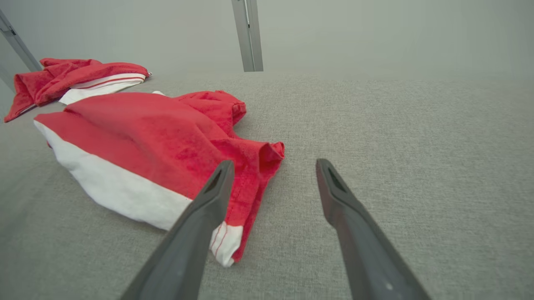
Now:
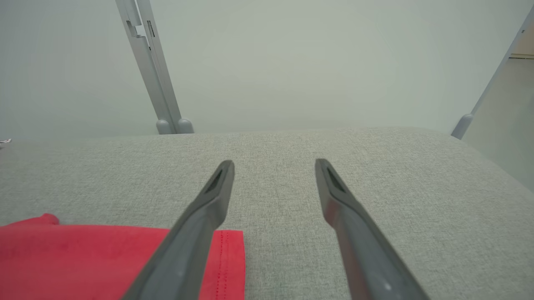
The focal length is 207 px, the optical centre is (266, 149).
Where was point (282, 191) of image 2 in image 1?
[377, 92]
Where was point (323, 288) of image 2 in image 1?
[415, 133]
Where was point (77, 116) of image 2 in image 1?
[182, 71]
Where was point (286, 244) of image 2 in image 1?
[385, 114]
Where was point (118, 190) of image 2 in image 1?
[254, 89]
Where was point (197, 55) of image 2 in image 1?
[285, 14]
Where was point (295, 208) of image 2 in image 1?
[389, 100]
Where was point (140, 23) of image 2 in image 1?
out of view
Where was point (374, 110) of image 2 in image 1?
[453, 69]
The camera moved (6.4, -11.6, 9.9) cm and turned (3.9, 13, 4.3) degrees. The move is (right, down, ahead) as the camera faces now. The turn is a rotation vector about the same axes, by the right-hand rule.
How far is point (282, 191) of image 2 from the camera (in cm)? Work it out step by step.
Same point in image 1: (377, 92)
Lens distortion: small
Corrected for the turn = (377, 92) rotated by (-3.9, -13, -4.3) degrees = (318, 105)
Shift in y = 105 − 191 = -86 px
Pixels from centre = 105 − 149 = -44 px
Depth = (focal length × move down − pixels from centre × move ahead) / shift = (207 × (-11.6) − (-44) × 9.9) / (-86) = (-2401.2 − (-435.6)) / (-86) = -1965.6 / (-86) = 22.9 cm
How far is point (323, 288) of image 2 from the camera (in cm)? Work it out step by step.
Same point in image 1: (415, 133)
Lens distortion: small
Corrected for the turn = (415, 133) rotated by (-3.9, -13, -4.3) degrees = (352, 140)
Shift in y = 140 − 288 = -148 px
Pixels from centre = 140 − 149 = -9 px
Depth = (focal length × move down − pixels from centre × move ahead) / shift = (207 × (-11.6) − (-9) × 9.9) / (-148) = (-2401.2 − (-89.1)) / (-148) = -2312.1 / (-148) = 15.6 cm
